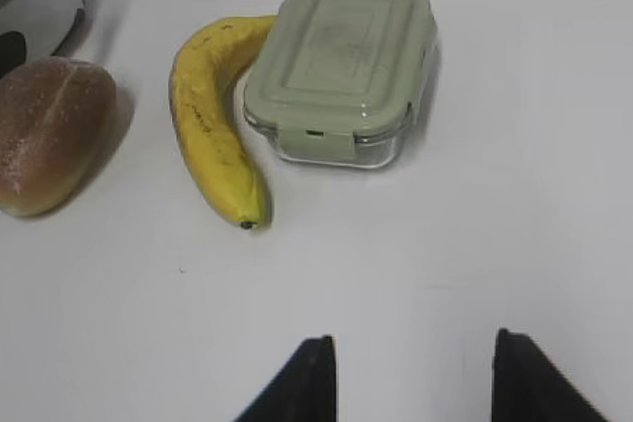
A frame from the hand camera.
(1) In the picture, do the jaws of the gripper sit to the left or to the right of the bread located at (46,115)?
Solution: right
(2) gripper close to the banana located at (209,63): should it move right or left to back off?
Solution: right
